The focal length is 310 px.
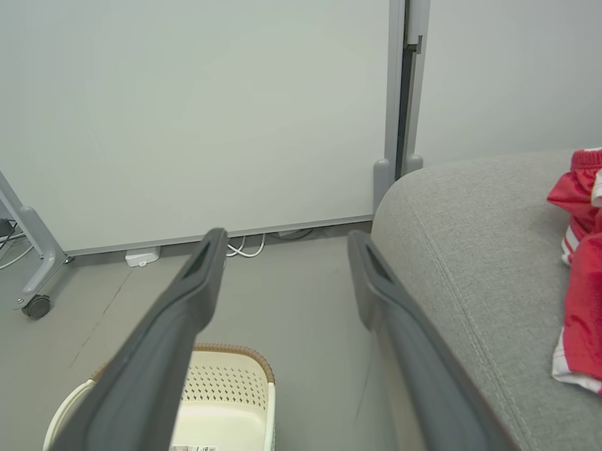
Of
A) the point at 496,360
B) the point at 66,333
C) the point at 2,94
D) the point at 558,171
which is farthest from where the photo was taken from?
the point at 66,333

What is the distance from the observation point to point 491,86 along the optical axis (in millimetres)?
664

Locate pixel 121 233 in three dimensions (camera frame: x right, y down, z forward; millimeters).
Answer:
(-509, 22, 842)

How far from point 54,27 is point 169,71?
0.229 m

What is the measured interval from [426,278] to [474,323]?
0.075 metres

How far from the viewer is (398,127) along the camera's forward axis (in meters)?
0.728

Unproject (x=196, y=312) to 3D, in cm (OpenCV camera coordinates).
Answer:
(-2.8, 2.3, 8.1)

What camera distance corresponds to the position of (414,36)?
607mm

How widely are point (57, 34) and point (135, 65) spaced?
15.5cm

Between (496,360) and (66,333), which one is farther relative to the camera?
(66,333)

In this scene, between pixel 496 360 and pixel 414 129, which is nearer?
pixel 496 360

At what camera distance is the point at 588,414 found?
18.2 cm

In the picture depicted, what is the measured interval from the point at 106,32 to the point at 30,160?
382mm

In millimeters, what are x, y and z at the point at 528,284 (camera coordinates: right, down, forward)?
(193, 50, 261)

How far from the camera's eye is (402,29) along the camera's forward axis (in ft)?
1.977

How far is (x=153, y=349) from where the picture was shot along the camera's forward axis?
0.210 ft

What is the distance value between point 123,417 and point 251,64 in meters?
0.678

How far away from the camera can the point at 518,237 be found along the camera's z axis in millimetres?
305

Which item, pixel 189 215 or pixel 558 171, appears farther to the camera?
pixel 189 215

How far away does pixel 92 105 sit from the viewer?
64.1cm

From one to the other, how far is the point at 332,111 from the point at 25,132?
0.711 meters

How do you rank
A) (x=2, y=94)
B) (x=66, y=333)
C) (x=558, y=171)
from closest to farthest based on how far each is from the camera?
(x=558, y=171) < (x=2, y=94) < (x=66, y=333)

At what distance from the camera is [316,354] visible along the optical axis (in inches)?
24.30
